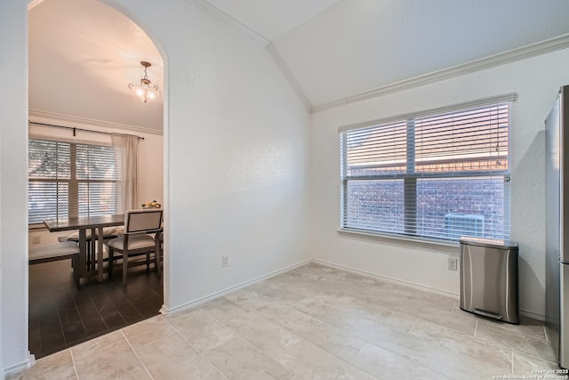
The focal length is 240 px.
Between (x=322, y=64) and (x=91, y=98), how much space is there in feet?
12.9

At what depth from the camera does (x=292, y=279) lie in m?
3.21

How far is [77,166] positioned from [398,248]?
18.5ft

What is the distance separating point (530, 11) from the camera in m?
2.08

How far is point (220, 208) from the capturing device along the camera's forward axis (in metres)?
2.74

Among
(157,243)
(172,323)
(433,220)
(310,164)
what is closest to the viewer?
(172,323)

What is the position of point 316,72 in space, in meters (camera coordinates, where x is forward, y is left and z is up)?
(3.34, -0.43, 1.60)

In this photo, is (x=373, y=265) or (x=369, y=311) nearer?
(x=369, y=311)

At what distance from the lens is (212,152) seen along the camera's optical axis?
2.64 meters

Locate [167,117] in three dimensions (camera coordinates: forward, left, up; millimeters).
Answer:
(2293, 1095, 683)

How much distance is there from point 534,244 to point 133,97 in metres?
5.91

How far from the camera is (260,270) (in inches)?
126

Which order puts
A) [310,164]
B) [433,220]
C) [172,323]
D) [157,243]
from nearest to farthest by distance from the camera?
[172,323], [433,220], [157,243], [310,164]

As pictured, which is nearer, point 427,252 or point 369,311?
point 369,311

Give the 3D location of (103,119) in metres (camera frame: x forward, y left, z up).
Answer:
(4.69, 3.46, 1.34)

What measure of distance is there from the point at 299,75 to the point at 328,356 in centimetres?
331

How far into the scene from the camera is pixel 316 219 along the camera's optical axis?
3912 mm

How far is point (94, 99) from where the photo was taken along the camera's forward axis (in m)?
4.22

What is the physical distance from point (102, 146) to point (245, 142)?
143 inches

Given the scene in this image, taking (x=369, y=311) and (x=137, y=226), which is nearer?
(x=369, y=311)

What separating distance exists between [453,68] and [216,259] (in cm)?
329

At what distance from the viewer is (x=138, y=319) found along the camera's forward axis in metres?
2.23

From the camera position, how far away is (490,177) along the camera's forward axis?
2.47m
